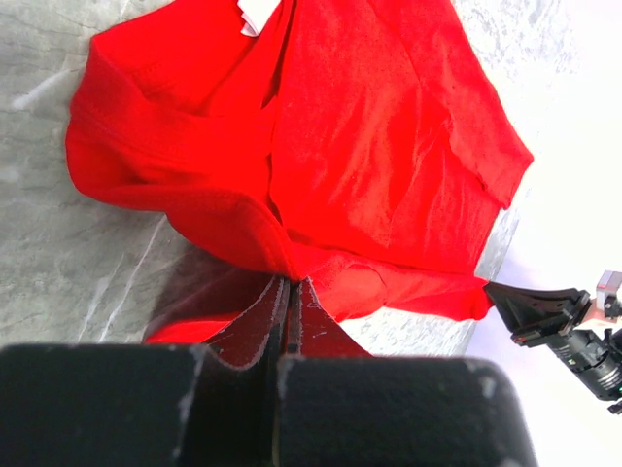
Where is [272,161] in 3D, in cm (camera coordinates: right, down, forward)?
(-2.3, -4.5, 23.4)

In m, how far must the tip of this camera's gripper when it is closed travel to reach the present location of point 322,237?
0.15

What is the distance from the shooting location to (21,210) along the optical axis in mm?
154

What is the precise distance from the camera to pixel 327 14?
0.22 m

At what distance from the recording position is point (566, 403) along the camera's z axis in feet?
2.27

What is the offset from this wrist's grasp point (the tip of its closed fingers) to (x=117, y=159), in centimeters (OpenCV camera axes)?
(-8.1, -5.2, 2.1)

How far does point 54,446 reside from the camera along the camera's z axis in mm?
29

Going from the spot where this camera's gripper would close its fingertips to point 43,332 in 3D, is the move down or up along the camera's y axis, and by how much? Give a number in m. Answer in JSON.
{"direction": "down", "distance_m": 0.028}

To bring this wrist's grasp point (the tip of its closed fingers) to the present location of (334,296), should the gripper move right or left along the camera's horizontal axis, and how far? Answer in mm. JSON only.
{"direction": "right", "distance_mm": 28}

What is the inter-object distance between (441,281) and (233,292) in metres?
0.33

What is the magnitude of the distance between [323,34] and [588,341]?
20.41 inches

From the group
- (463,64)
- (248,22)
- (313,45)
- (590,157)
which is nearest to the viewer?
(248,22)

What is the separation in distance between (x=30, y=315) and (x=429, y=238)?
0.38m

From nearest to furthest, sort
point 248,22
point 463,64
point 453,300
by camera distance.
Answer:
point 248,22 → point 463,64 → point 453,300

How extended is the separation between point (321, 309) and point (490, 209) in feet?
1.80

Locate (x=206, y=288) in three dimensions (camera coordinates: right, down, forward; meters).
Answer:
(-0.064, 0.033, 0.238)

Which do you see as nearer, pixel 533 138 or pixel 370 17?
pixel 370 17

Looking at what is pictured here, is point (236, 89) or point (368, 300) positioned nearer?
point (236, 89)

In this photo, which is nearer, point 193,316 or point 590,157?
point 193,316

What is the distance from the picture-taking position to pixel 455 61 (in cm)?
34.7

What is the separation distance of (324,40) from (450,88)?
176 mm

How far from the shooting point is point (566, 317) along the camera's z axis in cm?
48.2

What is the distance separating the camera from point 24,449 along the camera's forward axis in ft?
0.10

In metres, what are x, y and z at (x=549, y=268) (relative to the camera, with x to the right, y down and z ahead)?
(0.455, 0.061, 0.715)

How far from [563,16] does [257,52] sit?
1.805ft

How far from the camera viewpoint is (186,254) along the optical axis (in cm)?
21.9

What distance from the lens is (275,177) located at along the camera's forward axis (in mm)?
239
